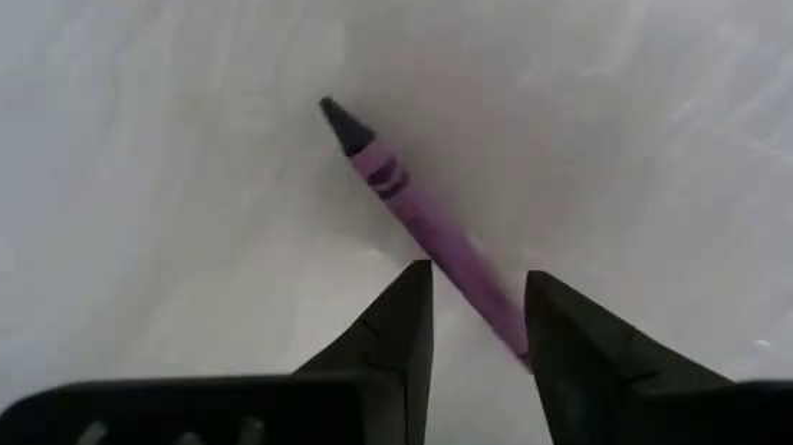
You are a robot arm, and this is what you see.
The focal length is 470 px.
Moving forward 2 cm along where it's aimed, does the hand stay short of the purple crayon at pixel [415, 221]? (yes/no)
No.

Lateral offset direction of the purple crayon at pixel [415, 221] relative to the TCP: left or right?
I'm going with left.

